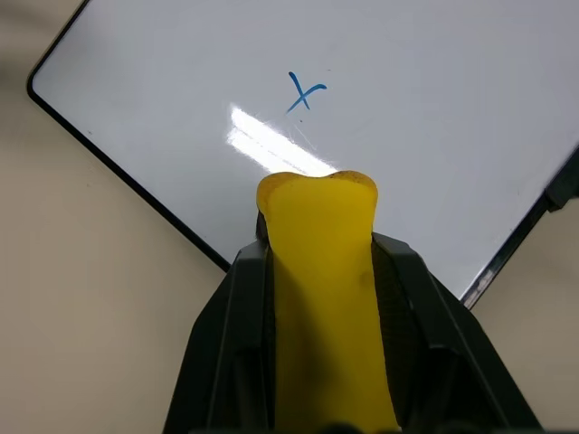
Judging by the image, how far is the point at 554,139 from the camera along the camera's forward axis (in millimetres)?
151

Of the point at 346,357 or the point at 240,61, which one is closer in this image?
the point at 346,357

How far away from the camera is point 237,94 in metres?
0.194

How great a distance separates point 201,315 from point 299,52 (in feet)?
0.533

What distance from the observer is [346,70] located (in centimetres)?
18.2

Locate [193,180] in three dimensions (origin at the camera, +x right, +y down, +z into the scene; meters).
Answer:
(-0.049, -0.020, 0.193)

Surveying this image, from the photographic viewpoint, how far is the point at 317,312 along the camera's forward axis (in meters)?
0.086

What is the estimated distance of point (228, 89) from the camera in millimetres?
195

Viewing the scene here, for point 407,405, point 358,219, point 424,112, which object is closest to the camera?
point 407,405

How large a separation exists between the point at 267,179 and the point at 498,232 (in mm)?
108

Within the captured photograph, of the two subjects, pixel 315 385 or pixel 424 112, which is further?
pixel 424 112

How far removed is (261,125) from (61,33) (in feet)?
0.510

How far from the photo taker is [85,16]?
8.92 inches

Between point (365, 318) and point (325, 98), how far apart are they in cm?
12.7

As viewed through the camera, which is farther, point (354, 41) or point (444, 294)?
point (354, 41)

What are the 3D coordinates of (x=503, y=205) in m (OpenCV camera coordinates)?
(0.093, -0.005, 0.151)

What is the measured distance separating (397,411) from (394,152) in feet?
0.403

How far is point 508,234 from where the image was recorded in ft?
0.485

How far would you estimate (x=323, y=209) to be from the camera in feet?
0.310

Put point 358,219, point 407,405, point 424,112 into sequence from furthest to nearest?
1. point 424,112
2. point 358,219
3. point 407,405

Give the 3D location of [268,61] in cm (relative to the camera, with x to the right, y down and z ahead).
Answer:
(-0.9, -8.4, 19.3)

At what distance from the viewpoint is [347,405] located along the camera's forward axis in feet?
0.267
